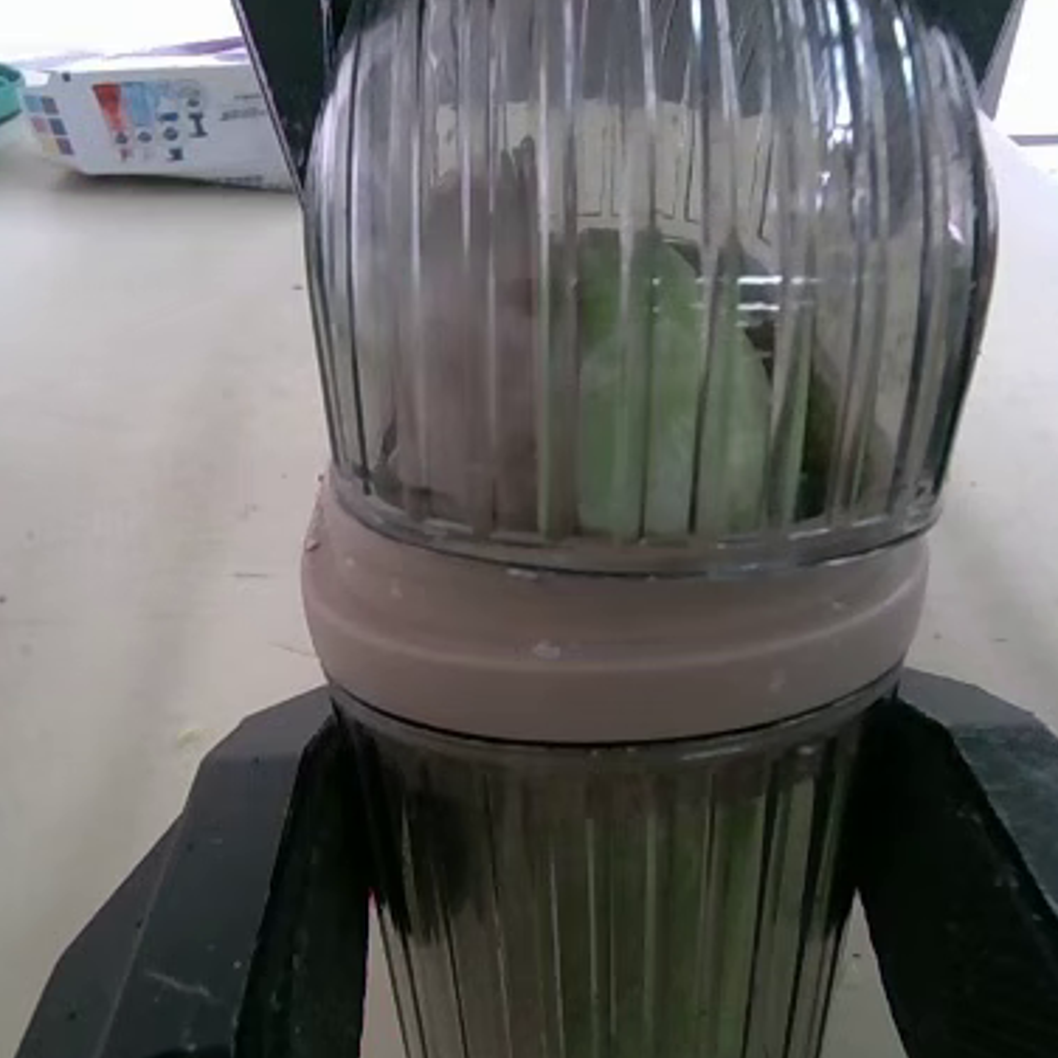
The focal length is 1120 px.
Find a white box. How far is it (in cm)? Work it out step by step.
Pixel: (170, 116)
Endpoints: (147, 55), (159, 175)
Span in pixels = √((159 − 147)² + (175 − 55)²) = 121 px
Real span ≈ 4.0 cm
Depth = focal length × real span / span in pixels = 1120 × 4.0 / 121 = 37.0 cm
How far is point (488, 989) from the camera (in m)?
0.084
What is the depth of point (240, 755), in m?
0.075
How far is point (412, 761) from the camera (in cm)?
7.5
